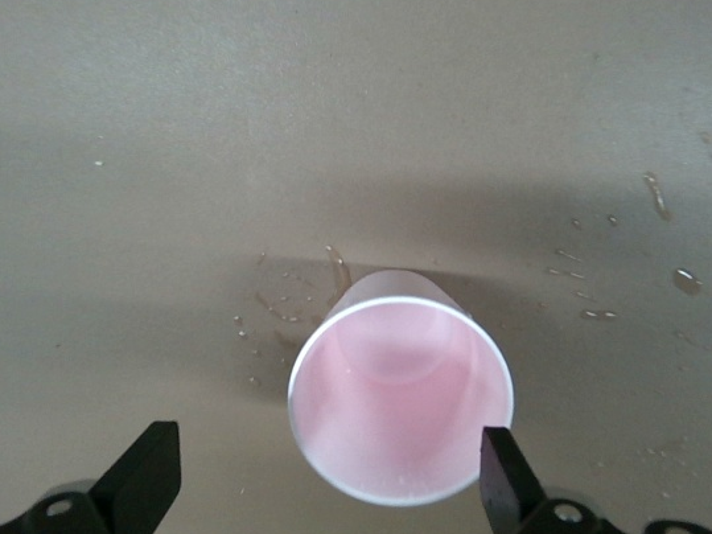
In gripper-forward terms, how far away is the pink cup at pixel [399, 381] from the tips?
9.3cm.

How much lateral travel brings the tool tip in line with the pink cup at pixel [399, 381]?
Right by 2.8cm.

